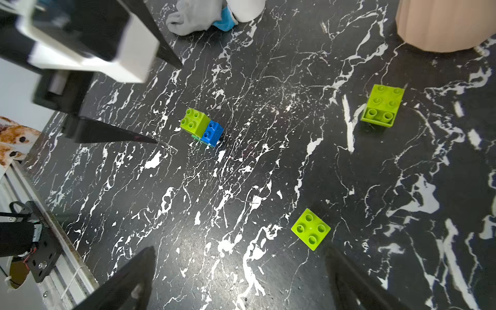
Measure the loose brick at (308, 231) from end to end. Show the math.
Actual span ≈ 3.2 cm
Endpoints: (301, 240), (320, 218)
Span in pixels = √((320 − 301)² + (240 − 218)²) = 29 px
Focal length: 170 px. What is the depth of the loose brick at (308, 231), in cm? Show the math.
Distance from the camera = focal length × actual span / span in pixels = 170 × 3.2 / 29 = 18.8 cm
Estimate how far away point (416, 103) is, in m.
0.22
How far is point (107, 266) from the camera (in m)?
0.31
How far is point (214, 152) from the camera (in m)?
0.30
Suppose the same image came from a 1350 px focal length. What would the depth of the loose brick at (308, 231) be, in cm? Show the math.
Distance from the camera = focal length × actual span / span in pixels = 1350 × 3.2 / 29 = 149.0 cm
